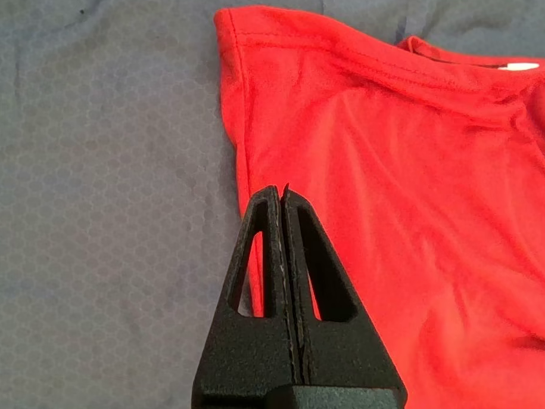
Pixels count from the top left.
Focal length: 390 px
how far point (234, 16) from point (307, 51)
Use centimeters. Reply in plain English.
As the crow flies, point (234, 16) to point (307, 51) is 5.2 centimetres.

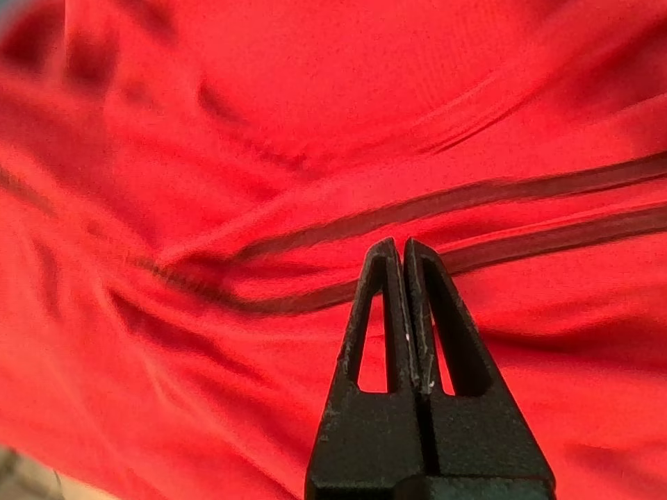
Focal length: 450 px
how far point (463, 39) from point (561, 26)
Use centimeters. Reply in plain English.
As the crow flies, point (463, 39) to point (561, 26) is 2.9 centimetres.

